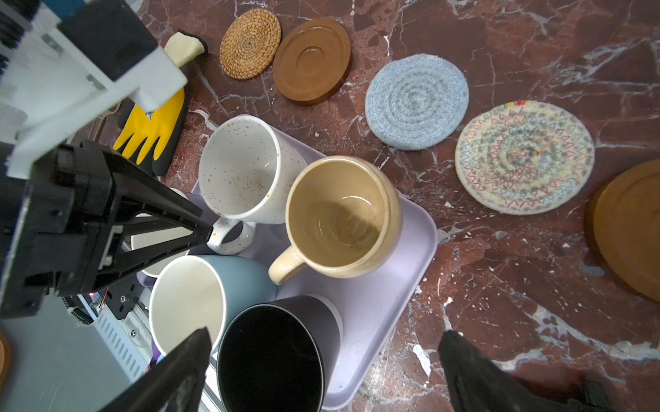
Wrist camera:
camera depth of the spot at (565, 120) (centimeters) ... 21
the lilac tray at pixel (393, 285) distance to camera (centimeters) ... 24
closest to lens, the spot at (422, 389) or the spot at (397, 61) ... spot at (422, 389)
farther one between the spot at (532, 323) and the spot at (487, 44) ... spot at (487, 44)
